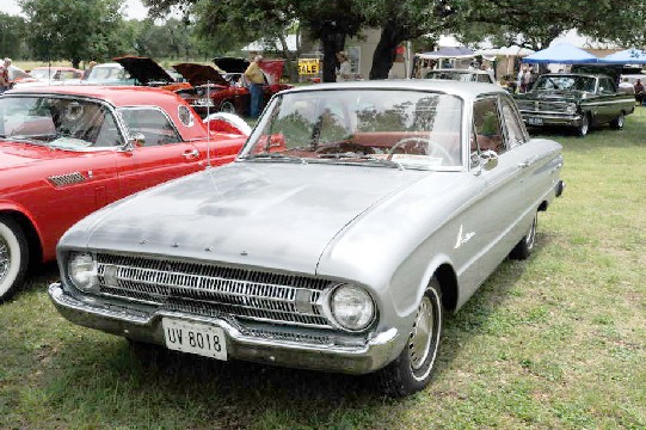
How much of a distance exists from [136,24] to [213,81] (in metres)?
48.4

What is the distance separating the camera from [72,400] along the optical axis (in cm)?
330

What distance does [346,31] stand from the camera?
20.7 metres

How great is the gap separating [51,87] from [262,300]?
3.89m

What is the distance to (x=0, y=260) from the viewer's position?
4557mm

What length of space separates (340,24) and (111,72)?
702cm

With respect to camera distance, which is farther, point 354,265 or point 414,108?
point 414,108

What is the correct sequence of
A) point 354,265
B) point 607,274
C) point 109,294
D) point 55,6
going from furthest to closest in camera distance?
point 55,6 → point 607,274 → point 109,294 → point 354,265

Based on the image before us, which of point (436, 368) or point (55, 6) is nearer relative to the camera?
point (436, 368)

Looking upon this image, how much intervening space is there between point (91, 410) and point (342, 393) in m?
1.24

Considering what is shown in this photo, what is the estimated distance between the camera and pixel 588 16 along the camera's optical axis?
53.7 ft

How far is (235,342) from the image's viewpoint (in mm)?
2842

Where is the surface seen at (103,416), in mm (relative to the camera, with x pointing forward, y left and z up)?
(3161, 1052, -964)

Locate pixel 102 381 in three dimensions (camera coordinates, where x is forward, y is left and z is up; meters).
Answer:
(3.48, 1.16, -0.88)

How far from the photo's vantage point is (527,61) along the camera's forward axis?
25863 millimetres

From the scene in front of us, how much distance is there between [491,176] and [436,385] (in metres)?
1.40

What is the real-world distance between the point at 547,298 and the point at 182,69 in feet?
46.4

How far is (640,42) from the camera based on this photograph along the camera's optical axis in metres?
16.5

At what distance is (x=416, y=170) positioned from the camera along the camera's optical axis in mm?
3872

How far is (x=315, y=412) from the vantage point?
10.5ft

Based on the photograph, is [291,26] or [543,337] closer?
[543,337]

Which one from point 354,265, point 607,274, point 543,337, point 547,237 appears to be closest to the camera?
point 354,265

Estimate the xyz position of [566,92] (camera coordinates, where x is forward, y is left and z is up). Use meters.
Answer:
(15.89, -5.88, 2.96)
